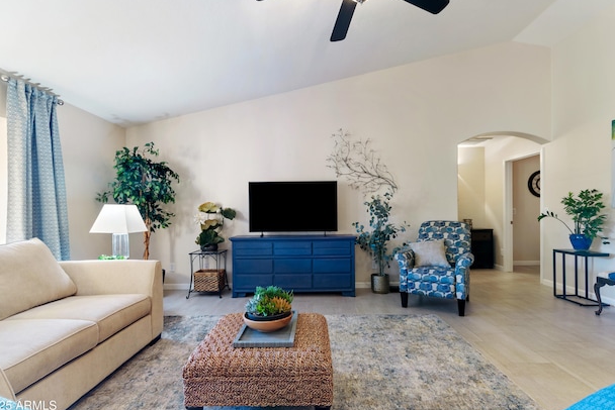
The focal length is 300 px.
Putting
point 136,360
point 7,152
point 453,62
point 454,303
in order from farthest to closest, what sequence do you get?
point 453,62
point 454,303
point 7,152
point 136,360

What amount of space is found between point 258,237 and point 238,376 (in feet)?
8.26

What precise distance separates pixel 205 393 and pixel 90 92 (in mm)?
3272

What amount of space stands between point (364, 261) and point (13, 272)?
3.58m

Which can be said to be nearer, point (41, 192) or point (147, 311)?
point (147, 311)

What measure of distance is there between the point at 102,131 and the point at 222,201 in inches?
68.8

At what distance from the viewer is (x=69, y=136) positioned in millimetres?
3419

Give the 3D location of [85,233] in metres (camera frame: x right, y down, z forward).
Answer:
(-2.67, 0.35, 3.64)

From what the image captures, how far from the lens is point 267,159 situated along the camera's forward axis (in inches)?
170

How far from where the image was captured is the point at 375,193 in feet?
14.1

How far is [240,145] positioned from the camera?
434 centimetres

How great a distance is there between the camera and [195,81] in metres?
3.40

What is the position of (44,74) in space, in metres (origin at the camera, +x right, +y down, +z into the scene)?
(-2.36, -1.17, 2.74)

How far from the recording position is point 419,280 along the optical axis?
330 cm

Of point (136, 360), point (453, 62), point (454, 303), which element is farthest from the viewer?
point (453, 62)

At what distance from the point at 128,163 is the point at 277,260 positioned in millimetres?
2179

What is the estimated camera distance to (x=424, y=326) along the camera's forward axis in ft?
9.15

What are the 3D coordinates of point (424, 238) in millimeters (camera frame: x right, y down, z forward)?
(1489, 434, 3863)

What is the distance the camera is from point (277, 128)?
4318 millimetres

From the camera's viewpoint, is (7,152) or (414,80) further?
(414,80)

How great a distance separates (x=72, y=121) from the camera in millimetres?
3457

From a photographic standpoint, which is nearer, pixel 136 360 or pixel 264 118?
pixel 136 360

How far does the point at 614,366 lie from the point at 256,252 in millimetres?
3327
